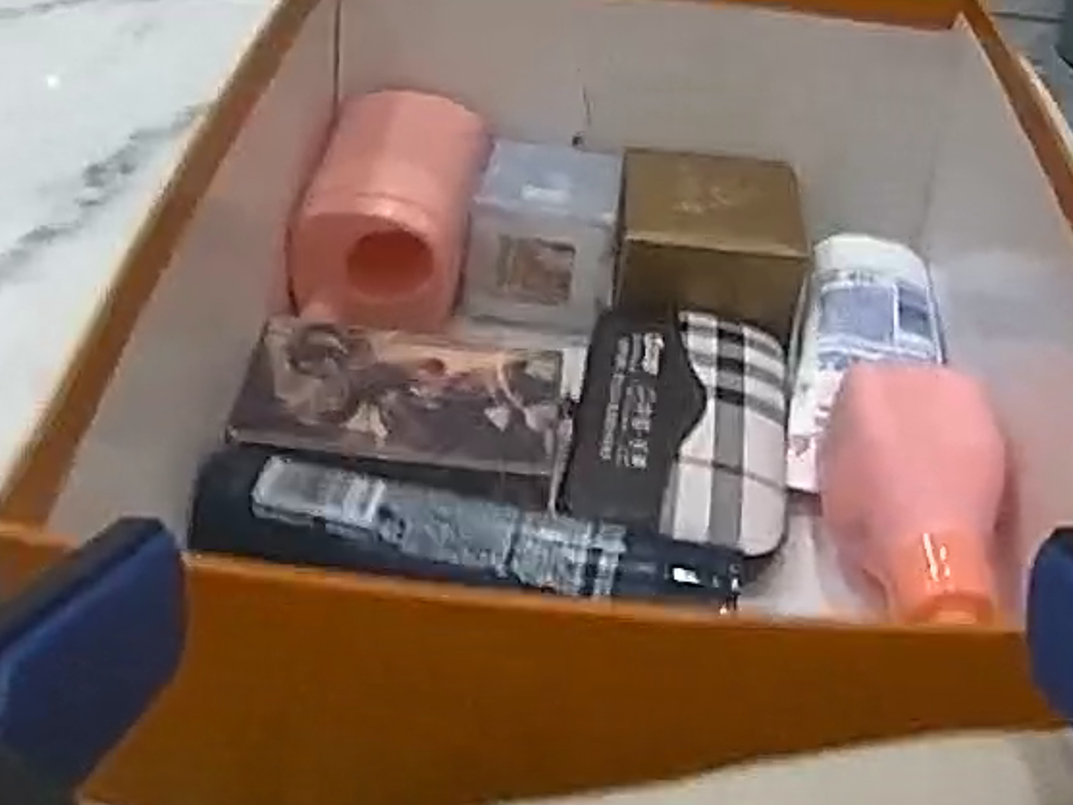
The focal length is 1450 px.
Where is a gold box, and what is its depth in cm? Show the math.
Pixel: (713, 222)
Endpoints: (620, 237), (810, 256)
Span in pixels = √((810 - 620)² + (256 - 237)²) = 191 px
Physical span ≈ 6.0 cm
Distance from the camera = focal length × physical span / span in pixels = 1450 × 6.0 / 191 = 45.5 cm
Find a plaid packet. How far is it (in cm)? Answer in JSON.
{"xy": [684, 424], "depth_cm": 40.1}
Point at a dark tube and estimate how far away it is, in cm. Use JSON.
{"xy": [444, 530], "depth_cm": 33.9}
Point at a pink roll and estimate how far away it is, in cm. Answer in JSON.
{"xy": [386, 212], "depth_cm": 43.0}
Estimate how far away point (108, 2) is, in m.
0.686
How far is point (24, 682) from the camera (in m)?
0.092
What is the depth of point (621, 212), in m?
0.463
